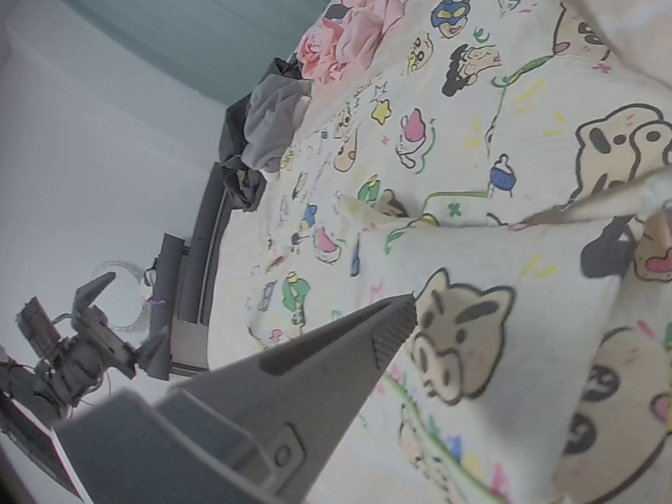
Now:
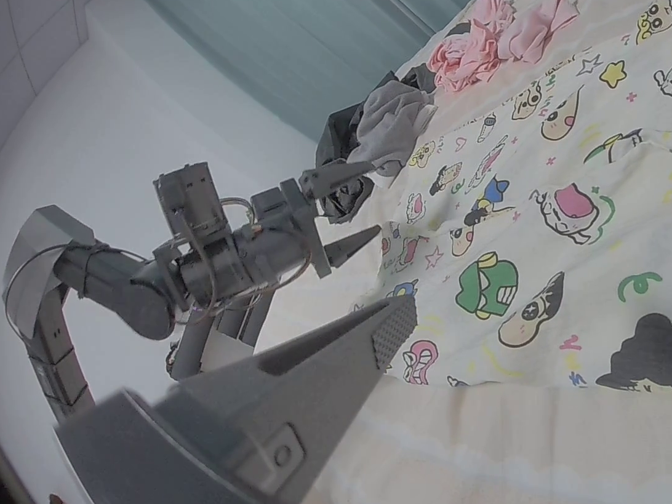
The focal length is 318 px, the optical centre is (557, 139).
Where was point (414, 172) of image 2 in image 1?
[285, 174]
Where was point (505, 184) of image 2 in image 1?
[314, 208]
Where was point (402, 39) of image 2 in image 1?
out of view
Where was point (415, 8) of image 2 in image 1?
out of view
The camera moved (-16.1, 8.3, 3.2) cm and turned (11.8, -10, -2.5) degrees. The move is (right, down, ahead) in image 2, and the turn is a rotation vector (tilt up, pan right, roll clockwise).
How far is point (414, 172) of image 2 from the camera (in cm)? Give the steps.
Same point in image 1: (285, 174)
Lens distortion: too large to triangulate
Depth by eye ≈ 43.7 cm
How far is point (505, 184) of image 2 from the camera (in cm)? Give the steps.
Same point in image 1: (314, 208)
Lens distortion: too large to triangulate
Depth by eye ≈ 26.6 cm
